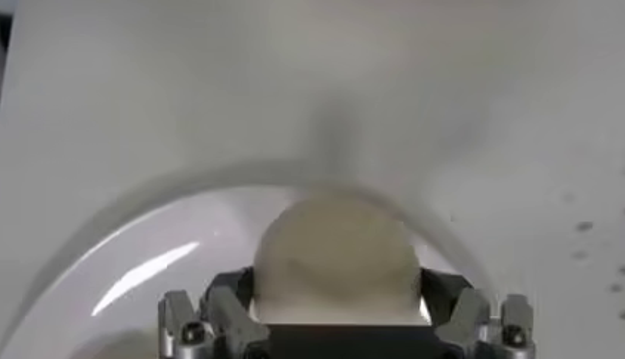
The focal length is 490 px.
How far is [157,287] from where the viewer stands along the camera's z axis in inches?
11.85

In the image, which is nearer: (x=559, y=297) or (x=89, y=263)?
(x=89, y=263)

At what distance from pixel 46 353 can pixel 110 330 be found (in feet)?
0.118

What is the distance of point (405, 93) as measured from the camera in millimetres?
349

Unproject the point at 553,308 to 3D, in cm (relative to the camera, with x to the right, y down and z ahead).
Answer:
(16.4, 8.7, 33.0)

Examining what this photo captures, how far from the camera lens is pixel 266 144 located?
334 millimetres

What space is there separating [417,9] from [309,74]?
9.9 cm

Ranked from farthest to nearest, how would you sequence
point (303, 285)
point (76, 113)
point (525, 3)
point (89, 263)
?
point (525, 3) → point (76, 113) → point (89, 263) → point (303, 285)

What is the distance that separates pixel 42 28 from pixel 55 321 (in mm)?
201

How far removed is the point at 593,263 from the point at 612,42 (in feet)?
0.568

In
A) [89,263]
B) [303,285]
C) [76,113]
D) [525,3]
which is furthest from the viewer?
[525,3]

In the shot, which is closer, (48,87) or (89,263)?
(89,263)

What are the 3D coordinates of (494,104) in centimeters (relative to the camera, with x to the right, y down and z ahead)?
(13.4, -5.6, 35.3)

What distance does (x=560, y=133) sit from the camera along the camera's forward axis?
1.159ft

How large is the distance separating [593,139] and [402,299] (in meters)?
0.224

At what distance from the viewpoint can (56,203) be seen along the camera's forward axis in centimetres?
31.7

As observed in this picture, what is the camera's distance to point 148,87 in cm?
33.5

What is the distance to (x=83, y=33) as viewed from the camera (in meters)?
0.339

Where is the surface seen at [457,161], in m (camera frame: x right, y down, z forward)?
(0.103, -0.013, 0.343)

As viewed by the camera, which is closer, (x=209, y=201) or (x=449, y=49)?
(x=209, y=201)

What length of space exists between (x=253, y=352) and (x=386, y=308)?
0.311 feet

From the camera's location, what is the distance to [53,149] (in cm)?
32.3

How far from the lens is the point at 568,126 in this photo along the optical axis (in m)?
0.355
